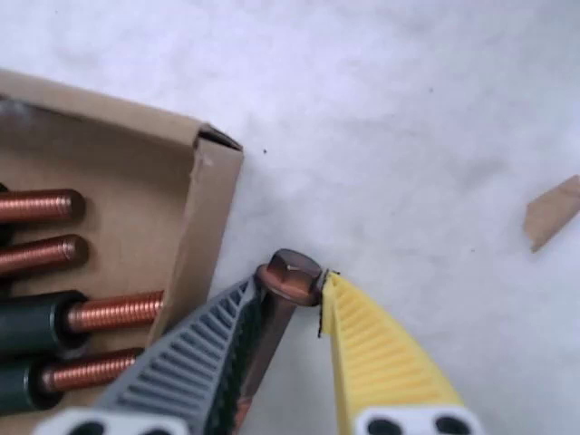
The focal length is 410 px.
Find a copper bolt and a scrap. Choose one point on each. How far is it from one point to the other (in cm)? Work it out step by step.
Copper bolt: at (288, 277), depth ≈ 11.9 cm
Scrap: at (554, 213), depth ≈ 12.9 cm
Gap in the image plane ≈ 8.5 cm
Depth gap = 12.9 - 11.9 = 1.0 cm
Distance = √(gap in the image plane² + depth gap²) = √(8.5² + 1.0²) = 8.6 cm
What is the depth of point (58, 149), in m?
0.149
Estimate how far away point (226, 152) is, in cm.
12.1
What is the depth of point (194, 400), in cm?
8.0
